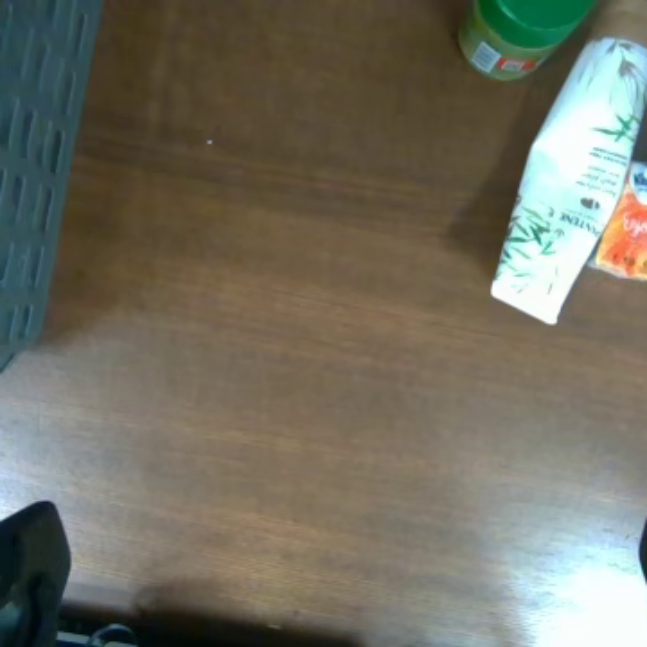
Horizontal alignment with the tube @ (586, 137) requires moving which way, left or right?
right

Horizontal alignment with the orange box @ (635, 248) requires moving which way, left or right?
right

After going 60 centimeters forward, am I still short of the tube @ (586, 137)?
no

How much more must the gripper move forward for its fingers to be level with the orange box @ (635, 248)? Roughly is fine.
31 centimeters

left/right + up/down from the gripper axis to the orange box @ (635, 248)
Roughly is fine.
right: 19 centimeters, then down: 6 centimeters

